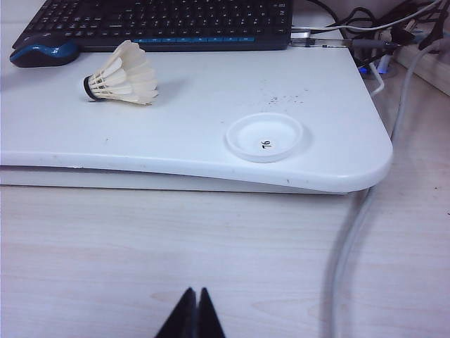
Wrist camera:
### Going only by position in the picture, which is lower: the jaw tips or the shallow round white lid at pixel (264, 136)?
the jaw tips

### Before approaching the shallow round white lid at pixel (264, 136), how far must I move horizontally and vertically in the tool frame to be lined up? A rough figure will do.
right: 4 cm, then down: 5 cm

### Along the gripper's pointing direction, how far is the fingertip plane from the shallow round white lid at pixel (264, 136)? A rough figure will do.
20 cm

